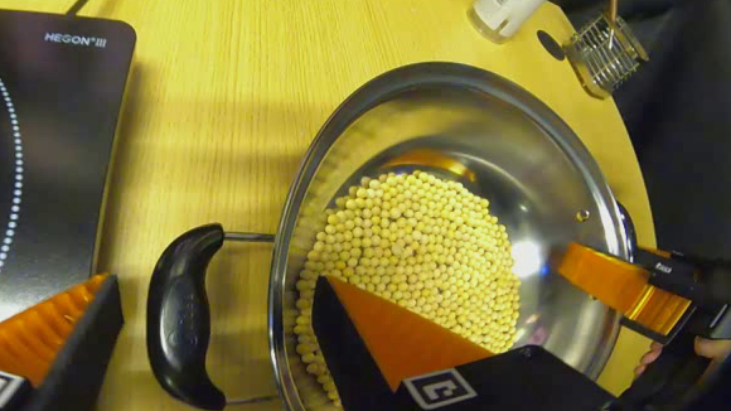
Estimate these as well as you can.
Q1. what is distance between the spot at (x=255, y=225) and the spot at (x=217, y=44)
In cm, please. Tell me briefly.
A1. Roughly 13.6 centimeters.

Q2. How far is the spot at (x=299, y=325) from where the picture was taken? In cm, please. Tell me briefly.
A2. 18.9 centimeters from the camera.

Q3. Kindly provide the distance between the steel pot near (x=484, y=163) and the spot at (x=381, y=164). In cm, please. Answer in a sentence.
A3. They're about 8.2 centimeters apart.

